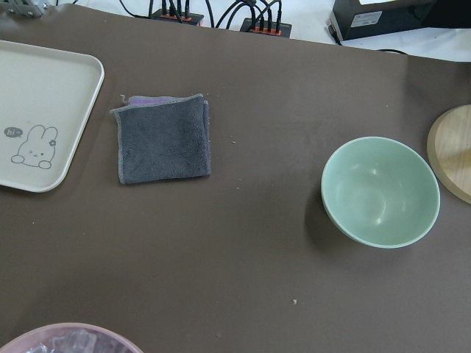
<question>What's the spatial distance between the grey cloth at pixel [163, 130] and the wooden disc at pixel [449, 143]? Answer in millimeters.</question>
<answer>Around 391 millimeters.</answer>
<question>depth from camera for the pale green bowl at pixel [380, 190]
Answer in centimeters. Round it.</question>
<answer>Around 44 centimeters.</answer>
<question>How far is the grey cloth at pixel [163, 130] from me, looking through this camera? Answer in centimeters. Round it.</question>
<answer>Around 48 centimeters.</answer>
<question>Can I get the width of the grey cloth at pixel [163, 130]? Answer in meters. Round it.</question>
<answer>Around 0.13 meters.</answer>
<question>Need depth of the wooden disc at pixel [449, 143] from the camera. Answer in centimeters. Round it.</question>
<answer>Around 46 centimeters.</answer>
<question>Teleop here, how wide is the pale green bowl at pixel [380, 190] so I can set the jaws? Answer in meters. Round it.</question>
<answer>Around 0.13 meters.</answer>
